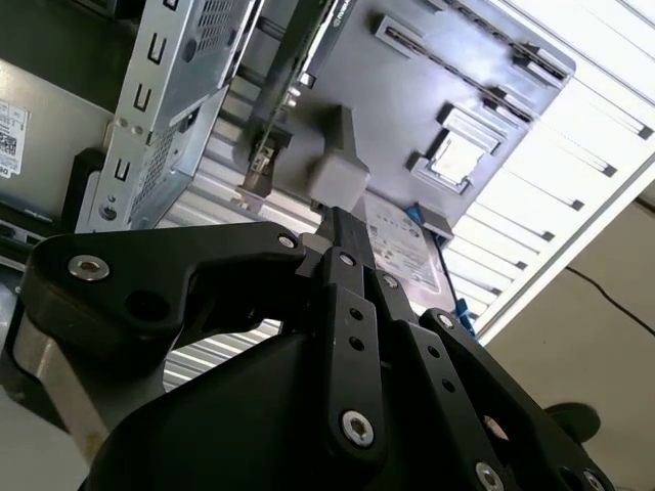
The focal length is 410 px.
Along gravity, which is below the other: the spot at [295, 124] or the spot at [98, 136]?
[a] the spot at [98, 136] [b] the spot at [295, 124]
b

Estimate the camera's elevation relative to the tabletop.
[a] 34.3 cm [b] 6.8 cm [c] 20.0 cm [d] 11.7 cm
a

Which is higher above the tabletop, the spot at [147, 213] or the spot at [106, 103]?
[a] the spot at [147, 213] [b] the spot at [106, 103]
b

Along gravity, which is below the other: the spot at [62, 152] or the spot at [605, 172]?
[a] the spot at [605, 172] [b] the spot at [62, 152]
a

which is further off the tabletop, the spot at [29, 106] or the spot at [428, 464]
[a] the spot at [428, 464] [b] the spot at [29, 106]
a

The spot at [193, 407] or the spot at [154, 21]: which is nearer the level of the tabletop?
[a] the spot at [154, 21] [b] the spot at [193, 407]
a

